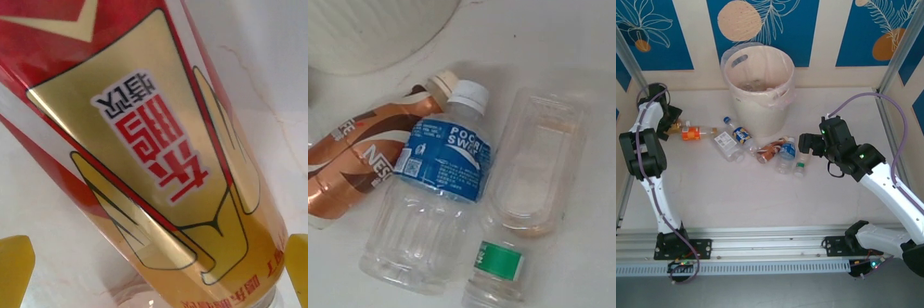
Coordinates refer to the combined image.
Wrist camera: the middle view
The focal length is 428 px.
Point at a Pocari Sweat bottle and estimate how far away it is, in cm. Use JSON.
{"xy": [433, 196], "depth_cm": 29.6}
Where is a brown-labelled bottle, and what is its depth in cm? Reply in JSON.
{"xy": [351, 169], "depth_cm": 31.8}
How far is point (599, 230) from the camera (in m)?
0.320
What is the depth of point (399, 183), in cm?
30.4
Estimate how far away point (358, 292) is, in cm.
34.0
